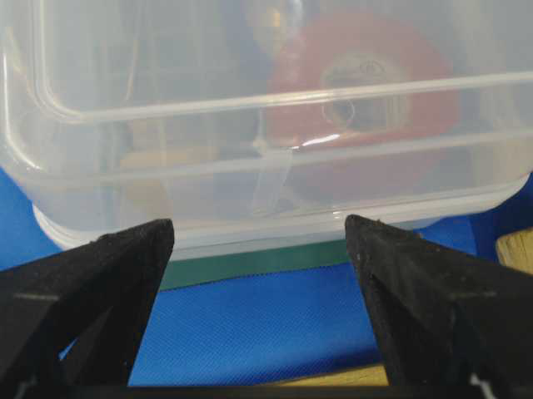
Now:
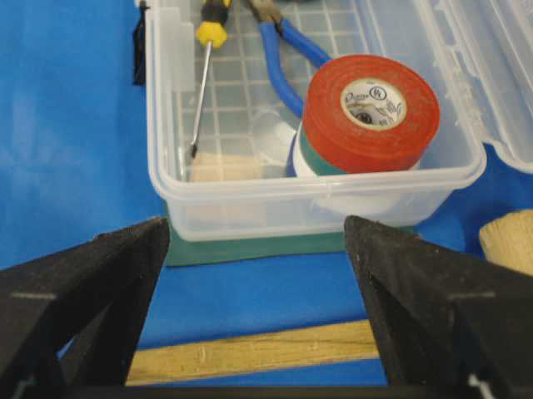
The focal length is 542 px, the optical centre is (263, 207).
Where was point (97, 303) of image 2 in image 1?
on the gripper
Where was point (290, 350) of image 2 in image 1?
out of view
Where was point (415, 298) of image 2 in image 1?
on the gripper
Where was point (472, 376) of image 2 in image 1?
on the gripper
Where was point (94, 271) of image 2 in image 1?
on the gripper
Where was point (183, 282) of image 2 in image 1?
hidden
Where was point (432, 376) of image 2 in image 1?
on the gripper
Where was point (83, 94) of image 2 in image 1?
out of view
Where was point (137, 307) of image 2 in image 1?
on the gripper
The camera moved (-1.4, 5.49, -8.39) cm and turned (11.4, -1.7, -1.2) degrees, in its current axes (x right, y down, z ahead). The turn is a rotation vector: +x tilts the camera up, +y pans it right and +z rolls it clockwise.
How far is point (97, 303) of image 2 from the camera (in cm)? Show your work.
Match in image 1: it moves with the camera, so can't triangulate
Depth: about 10.4 cm
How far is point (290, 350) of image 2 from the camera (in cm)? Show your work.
Match in image 1: out of view, so can't triangulate
Depth: about 29.7 cm
